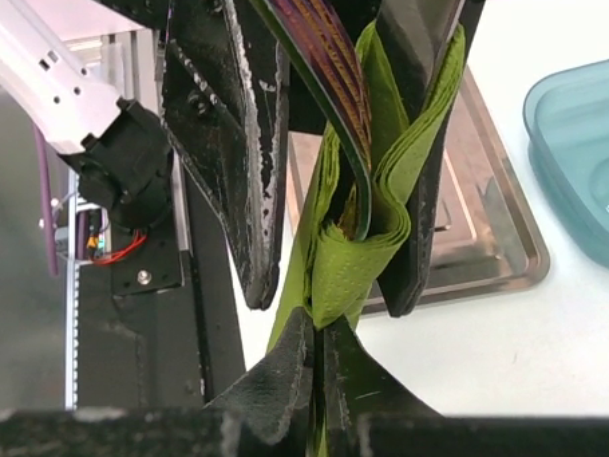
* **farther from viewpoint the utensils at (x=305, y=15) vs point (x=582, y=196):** Point (x=582, y=196)
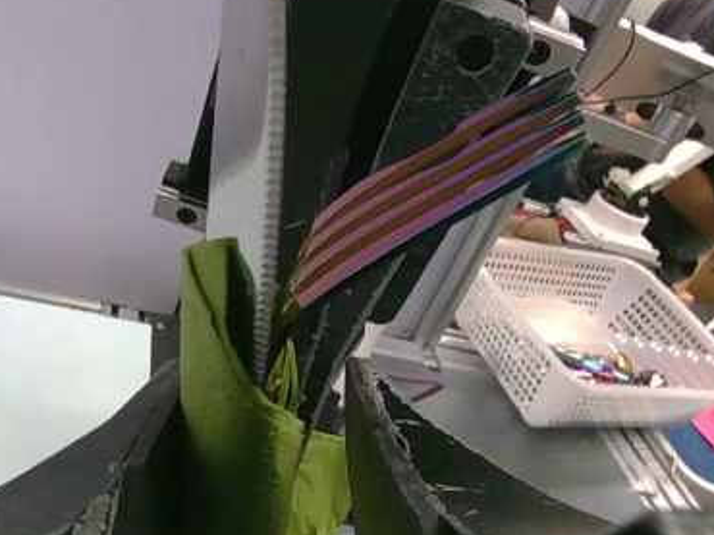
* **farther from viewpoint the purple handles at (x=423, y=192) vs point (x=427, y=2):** Point (x=427, y=2)
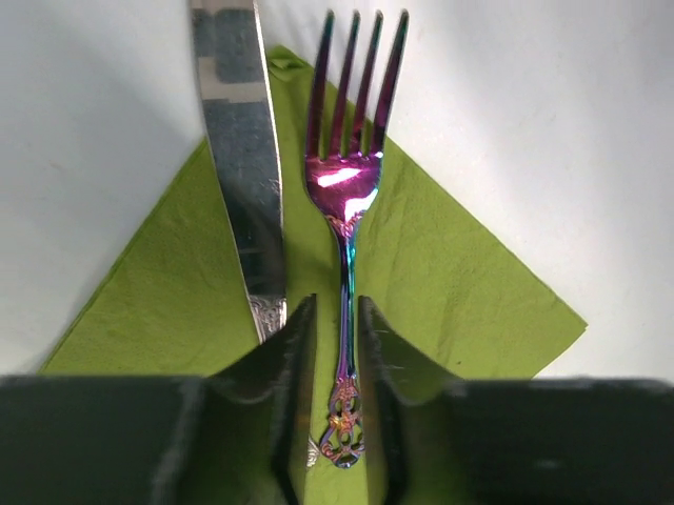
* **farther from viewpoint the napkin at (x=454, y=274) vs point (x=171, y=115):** The napkin at (x=454, y=274)
